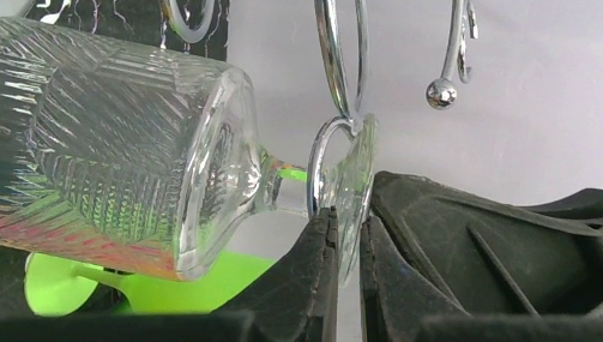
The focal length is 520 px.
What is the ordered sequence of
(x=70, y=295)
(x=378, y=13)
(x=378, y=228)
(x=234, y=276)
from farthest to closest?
(x=378, y=13) > (x=70, y=295) > (x=234, y=276) > (x=378, y=228)

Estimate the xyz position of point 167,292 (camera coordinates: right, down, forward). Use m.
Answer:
(-0.087, 0.079, 0.352)

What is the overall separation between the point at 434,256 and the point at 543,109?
36.5 centimetres

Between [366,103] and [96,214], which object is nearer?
[96,214]

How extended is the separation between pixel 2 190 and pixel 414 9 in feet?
1.416

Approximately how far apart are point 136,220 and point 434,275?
0.095 metres

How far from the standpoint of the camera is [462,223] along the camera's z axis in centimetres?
17.9

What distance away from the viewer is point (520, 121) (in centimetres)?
48.6

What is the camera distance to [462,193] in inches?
7.10

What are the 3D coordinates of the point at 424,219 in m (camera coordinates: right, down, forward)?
(0.043, 0.017, 0.177)

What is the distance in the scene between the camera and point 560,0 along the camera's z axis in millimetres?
453

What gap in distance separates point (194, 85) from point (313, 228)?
0.064 m

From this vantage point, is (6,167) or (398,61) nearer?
(6,167)

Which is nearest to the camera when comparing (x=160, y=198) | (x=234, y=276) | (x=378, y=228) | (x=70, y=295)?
(x=378, y=228)

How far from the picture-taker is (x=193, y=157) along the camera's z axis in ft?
0.502

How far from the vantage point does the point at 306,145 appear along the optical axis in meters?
0.571

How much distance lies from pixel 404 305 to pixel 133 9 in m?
0.395

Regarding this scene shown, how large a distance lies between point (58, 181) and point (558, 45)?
451mm

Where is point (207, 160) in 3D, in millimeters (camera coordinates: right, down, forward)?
(-27, -3, 157)

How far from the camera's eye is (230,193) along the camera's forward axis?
16.8cm

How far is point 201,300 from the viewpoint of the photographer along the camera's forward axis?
13.11 inches

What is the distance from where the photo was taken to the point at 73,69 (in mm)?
164

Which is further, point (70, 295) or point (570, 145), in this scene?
point (570, 145)
